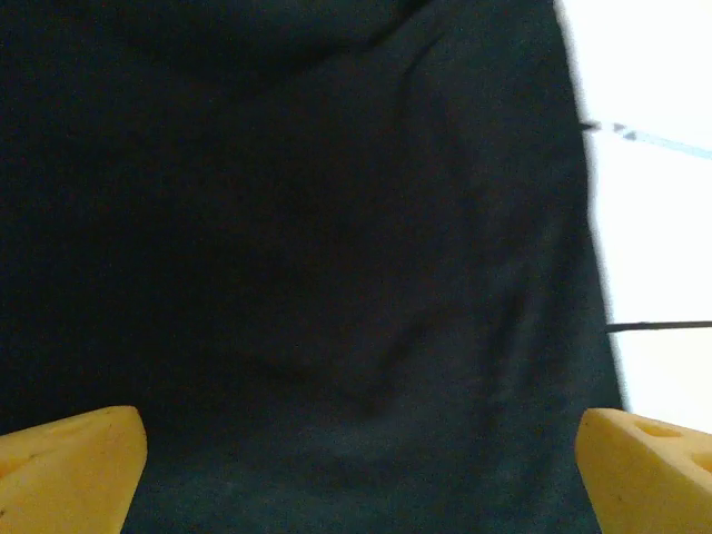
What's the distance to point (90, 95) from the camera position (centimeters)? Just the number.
11.5
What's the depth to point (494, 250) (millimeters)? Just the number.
172
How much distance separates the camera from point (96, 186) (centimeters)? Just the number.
11.2
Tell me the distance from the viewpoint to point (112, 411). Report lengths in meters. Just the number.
0.086
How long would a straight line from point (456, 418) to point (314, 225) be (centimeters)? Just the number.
8.3
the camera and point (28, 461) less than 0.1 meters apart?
Yes
